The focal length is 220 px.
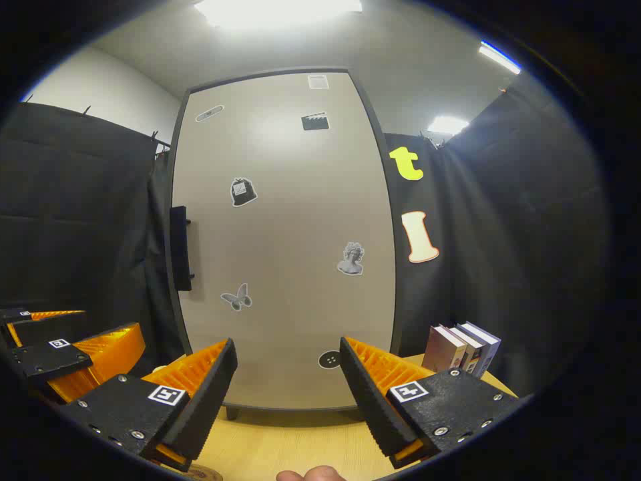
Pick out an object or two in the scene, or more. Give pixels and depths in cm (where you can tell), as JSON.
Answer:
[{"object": "bust", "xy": [352, 258], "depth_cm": 30.5}, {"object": "table", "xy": [290, 447]}, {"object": "butterfly", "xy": [238, 299], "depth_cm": 30.5}, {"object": "coaster", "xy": [205, 474]}]

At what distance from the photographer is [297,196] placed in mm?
307

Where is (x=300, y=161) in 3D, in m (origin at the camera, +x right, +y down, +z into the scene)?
(-0.027, -0.139, 0.308)

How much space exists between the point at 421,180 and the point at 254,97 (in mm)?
951

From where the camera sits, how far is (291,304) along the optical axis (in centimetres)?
30.6

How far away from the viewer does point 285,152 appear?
30.9 cm

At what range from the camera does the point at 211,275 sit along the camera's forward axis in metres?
0.305

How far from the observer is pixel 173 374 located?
7.2 centimetres

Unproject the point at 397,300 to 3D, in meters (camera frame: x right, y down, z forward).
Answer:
(0.121, 0.102, 0.301)

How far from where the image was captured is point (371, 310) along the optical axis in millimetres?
304

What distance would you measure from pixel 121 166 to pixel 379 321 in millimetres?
1521

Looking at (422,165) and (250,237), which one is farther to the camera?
(422,165)

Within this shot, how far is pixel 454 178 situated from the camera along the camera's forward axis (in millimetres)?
917

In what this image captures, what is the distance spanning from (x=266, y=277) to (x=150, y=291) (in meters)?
0.992

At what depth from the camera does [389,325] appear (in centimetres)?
30.3

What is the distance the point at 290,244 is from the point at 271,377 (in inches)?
10.86

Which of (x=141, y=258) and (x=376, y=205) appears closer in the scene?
(x=376, y=205)
